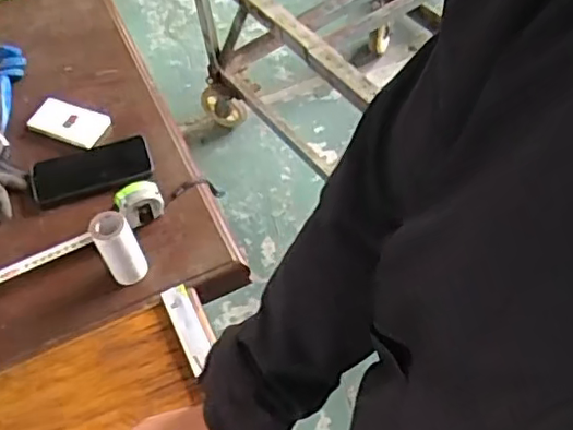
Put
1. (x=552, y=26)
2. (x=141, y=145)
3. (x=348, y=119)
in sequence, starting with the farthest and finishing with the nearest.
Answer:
(x=348, y=119), (x=141, y=145), (x=552, y=26)

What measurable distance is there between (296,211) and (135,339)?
106.5 centimetres

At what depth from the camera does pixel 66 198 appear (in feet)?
2.959

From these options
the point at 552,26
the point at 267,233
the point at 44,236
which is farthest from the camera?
the point at 267,233

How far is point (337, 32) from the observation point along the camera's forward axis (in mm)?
1355

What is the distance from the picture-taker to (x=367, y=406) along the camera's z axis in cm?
47.5

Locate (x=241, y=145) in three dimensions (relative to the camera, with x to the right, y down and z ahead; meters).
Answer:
(-0.127, -0.197, 1.921)

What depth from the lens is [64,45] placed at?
1.066 m

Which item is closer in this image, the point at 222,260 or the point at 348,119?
the point at 222,260

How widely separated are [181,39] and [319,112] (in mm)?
558

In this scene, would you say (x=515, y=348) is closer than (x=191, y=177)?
Yes

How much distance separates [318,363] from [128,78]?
672 millimetres

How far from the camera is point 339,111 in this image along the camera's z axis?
2001 mm

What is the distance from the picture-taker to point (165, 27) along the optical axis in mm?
2277

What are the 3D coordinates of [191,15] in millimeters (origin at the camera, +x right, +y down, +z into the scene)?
(-317, -666, 2267)

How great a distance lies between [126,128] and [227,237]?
0.230 m

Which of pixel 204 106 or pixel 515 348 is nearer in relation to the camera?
pixel 515 348

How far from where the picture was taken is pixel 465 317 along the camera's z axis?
29.7 cm

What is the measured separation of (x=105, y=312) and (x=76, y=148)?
10.62 inches

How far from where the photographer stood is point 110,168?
0.947 meters

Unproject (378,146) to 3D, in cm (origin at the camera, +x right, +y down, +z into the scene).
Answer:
(6.2, -4.6, 44.9)

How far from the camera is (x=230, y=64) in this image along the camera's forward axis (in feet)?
6.112

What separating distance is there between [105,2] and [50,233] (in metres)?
0.457
